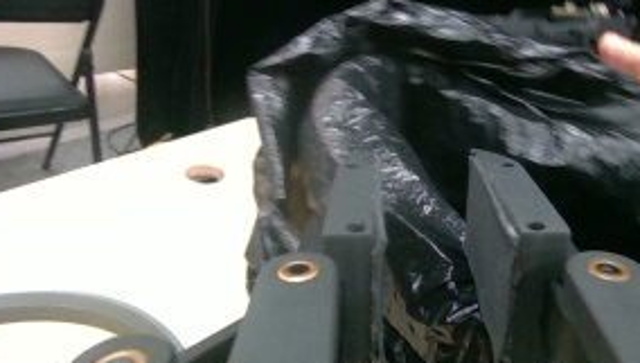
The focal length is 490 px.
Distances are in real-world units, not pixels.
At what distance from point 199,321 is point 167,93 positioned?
1.39 metres

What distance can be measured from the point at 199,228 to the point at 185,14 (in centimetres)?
123.9

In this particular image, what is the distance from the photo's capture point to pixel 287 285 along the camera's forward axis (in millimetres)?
69

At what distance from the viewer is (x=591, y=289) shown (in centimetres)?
6.4

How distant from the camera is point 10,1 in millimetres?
1075

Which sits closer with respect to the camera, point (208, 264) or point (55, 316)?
point (55, 316)

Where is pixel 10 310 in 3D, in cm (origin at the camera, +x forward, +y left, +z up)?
(39.4, 22.7, -9.5)

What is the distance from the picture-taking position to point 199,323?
42.5cm

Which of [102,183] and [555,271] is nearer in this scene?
[555,271]

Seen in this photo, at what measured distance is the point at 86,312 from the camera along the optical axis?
0.40m

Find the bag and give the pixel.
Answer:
(580,149)

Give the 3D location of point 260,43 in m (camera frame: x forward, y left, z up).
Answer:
(1.687, 0.199, 0.470)

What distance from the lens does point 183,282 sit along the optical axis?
462 mm

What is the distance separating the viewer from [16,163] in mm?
1709

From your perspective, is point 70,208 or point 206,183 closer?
point 70,208

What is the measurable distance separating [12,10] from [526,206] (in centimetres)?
127.0

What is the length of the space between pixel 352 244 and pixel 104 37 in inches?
78.10

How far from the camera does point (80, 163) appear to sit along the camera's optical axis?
1766 millimetres
